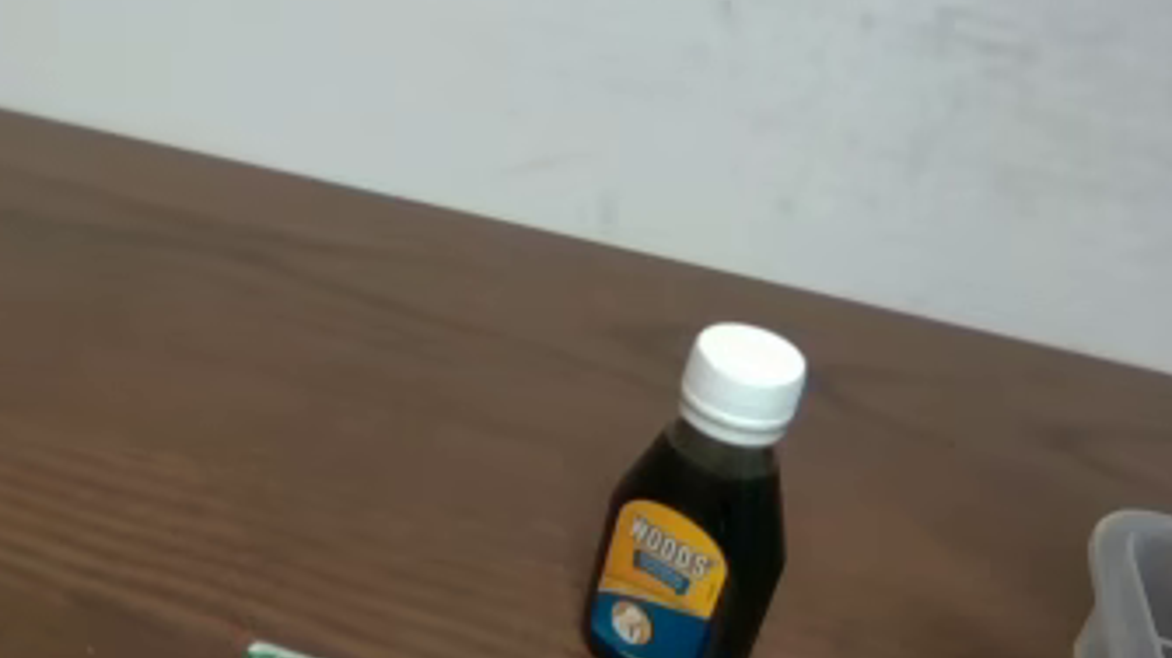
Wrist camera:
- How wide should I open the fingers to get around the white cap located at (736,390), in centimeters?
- around 3.0 centimeters
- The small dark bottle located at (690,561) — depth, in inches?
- around 12.4 inches
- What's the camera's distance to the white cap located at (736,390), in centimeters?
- around 29.0 centimeters
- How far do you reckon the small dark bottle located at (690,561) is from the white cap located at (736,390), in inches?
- around 2.1 inches
